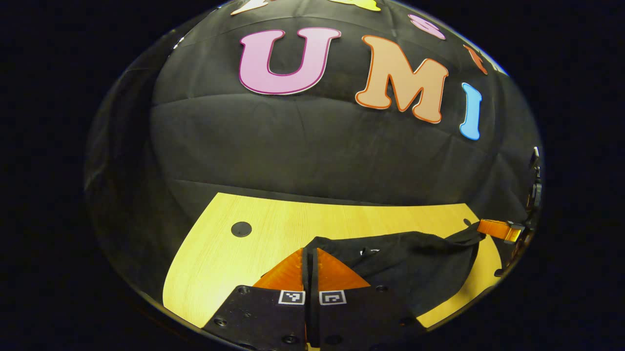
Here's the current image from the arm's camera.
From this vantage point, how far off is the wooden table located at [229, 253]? Measured from the camera, the wooden table located at [229, 253] is 253 millimetres away.
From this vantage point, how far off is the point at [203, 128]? Measured from the camera, the point at [203, 128] is 385 millimetres away.
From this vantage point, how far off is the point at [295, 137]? Measured from the camera, the point at [295, 137] is 415 millimetres away.
